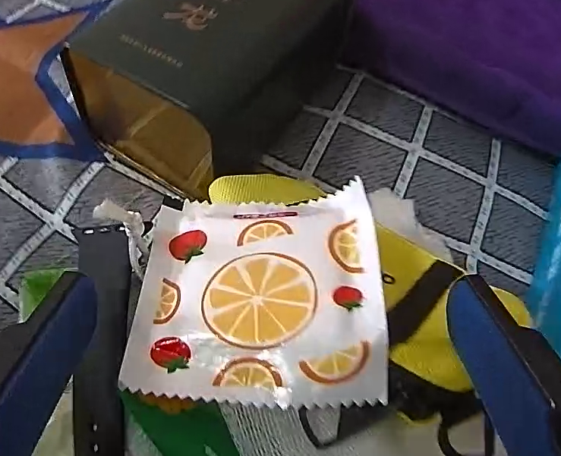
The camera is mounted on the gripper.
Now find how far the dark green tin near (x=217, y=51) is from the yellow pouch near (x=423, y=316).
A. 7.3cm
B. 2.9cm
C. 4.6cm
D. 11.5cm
D
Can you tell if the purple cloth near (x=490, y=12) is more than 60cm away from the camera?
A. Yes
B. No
B
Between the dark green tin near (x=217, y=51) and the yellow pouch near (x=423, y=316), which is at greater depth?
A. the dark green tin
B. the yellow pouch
A
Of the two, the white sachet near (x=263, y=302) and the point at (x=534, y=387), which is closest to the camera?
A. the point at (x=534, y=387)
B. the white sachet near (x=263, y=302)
A
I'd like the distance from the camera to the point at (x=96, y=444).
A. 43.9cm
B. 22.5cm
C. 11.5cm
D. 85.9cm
C
